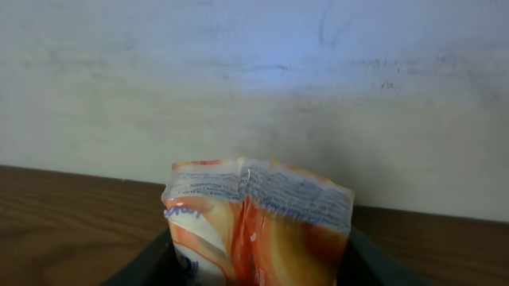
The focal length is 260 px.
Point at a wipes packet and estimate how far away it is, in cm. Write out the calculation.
Location: (258, 214)
Opposite edges: (169, 221), (349, 221)
Apparent span = 349 - 169 = 180 px
Physical span ~ 5.2 cm
Distance from the camera = focal length * physical span / apparent span = 260 * 5.2 / 180 = 7.5 cm
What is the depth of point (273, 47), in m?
0.156
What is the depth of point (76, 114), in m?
0.237
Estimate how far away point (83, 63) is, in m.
0.195
